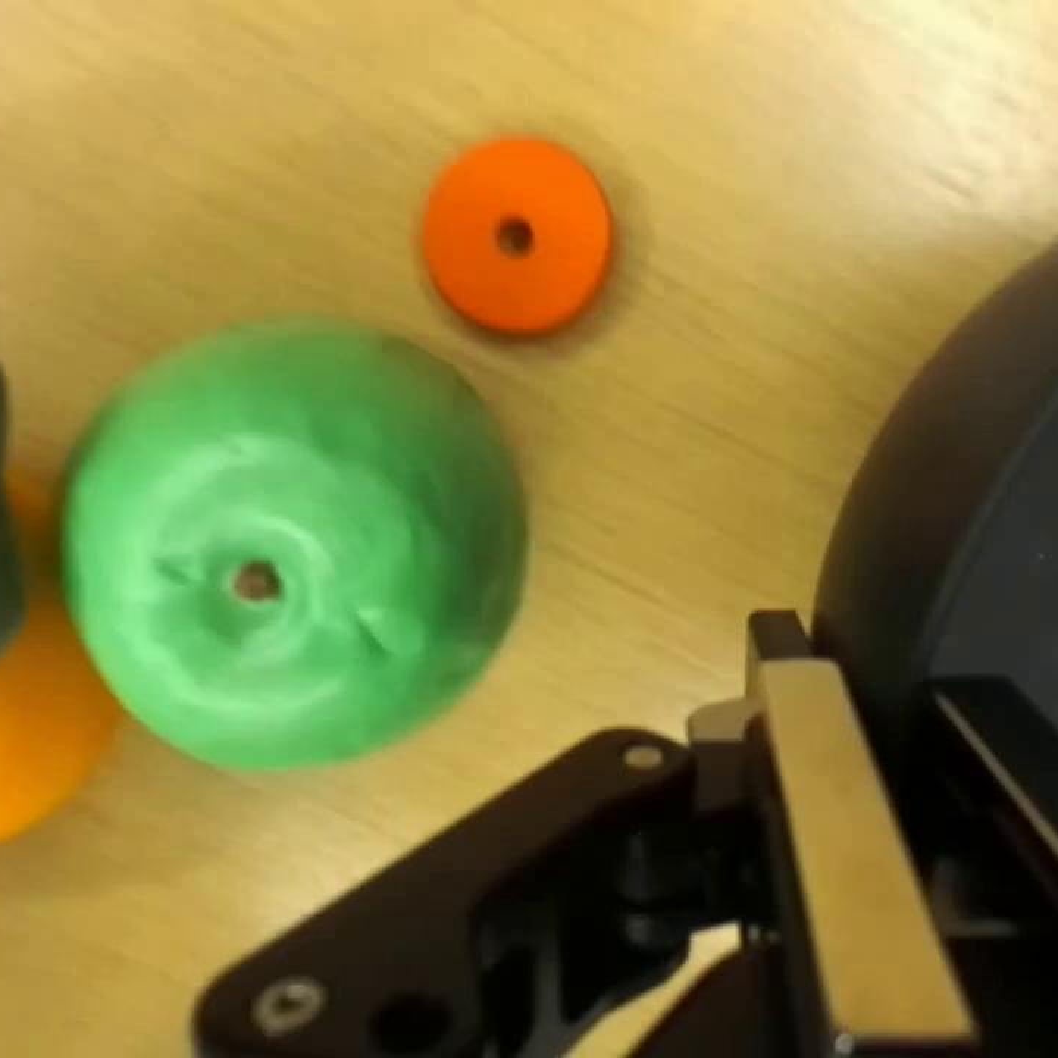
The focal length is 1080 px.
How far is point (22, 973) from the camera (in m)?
0.245
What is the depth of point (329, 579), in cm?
16.0
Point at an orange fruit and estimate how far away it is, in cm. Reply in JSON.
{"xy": [38, 725], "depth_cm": 19.0}
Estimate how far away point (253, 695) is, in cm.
16.3
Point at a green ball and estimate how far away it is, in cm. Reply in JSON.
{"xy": [294, 509], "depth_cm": 15.8}
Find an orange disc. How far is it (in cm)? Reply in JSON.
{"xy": [516, 225], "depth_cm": 21.2}
